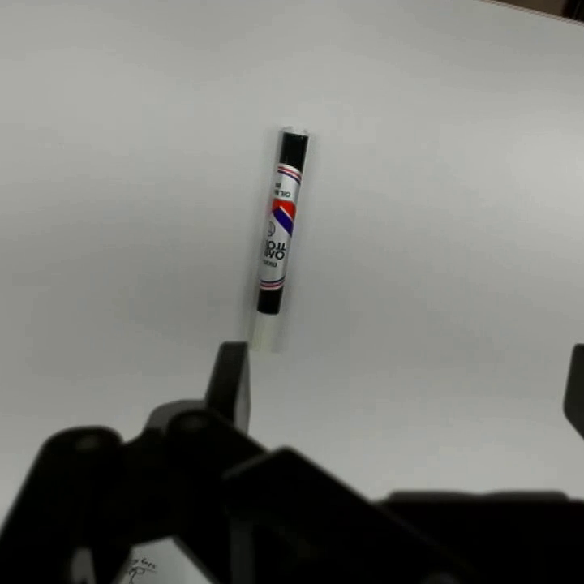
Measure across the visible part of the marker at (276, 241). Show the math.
Real span: about 14.5 cm
Opposite edges: (260, 349), (294, 130)
Span in pixels = sqrt((294 - 260)^2 + (349 - 130)^2) = 222 px
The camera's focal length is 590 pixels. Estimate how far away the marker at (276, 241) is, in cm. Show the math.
Depth = focal length * real span / span in pixels = 590 * 14.5 / 222 = 38.5 cm
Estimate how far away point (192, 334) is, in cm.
39.5
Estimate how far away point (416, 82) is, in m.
0.38
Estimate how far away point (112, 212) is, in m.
0.36
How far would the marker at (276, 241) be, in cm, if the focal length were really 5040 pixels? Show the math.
Depth = focal length * real span / span in pixels = 5040 * 14.5 / 222 = 329.2 cm
